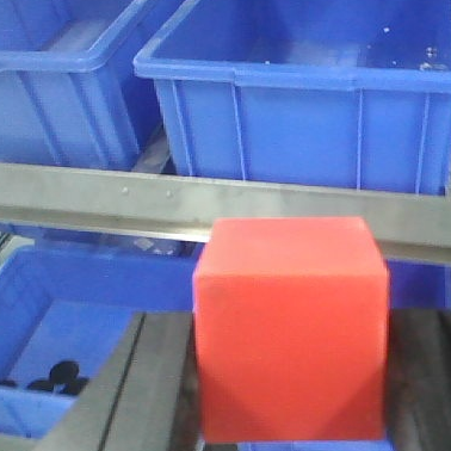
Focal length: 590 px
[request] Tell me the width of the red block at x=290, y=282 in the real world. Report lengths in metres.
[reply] 0.03 m.
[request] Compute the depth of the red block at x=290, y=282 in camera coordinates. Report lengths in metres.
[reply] 0.10 m.
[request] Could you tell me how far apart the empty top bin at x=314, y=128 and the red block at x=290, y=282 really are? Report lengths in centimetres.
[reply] 57 cm.
